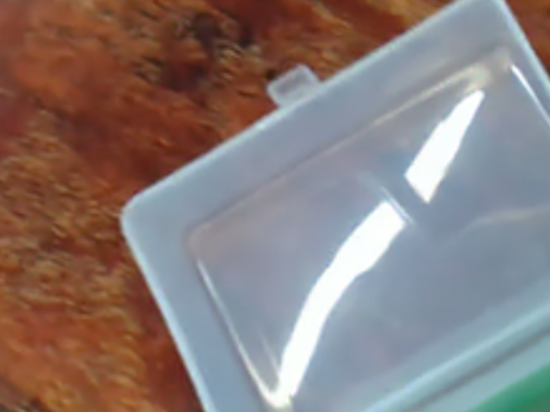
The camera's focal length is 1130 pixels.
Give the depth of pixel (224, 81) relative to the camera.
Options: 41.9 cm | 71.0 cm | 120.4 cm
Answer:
41.9 cm
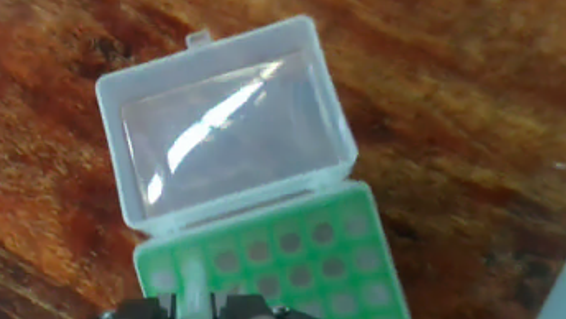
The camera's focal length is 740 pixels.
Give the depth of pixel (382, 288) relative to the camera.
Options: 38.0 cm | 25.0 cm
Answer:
38.0 cm
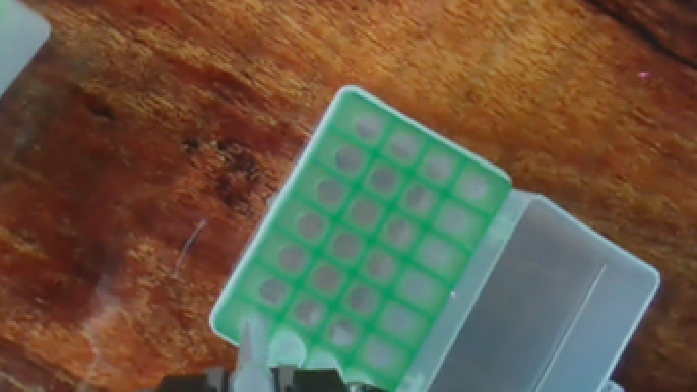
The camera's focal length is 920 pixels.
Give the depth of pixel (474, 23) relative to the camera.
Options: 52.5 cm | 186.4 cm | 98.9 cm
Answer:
52.5 cm
